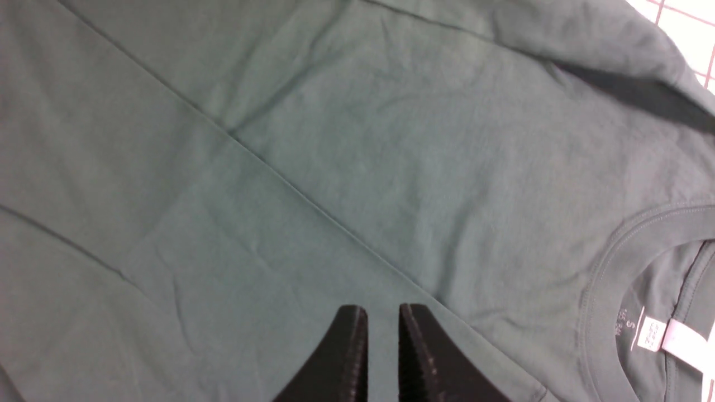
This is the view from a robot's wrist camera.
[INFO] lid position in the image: Not in frame.
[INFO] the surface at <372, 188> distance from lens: 32.4cm.
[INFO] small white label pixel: <649, 334>
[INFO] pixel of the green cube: Not visible.
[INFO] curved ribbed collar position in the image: <603, 274>
